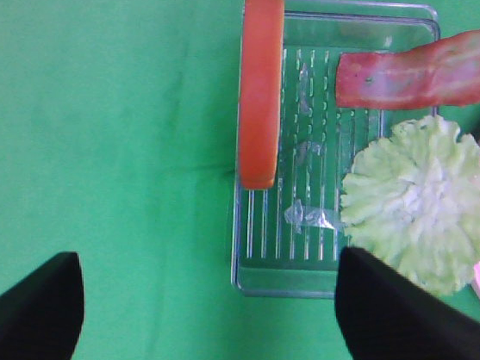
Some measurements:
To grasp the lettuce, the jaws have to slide right.
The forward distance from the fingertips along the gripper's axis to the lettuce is 166 millimeters.
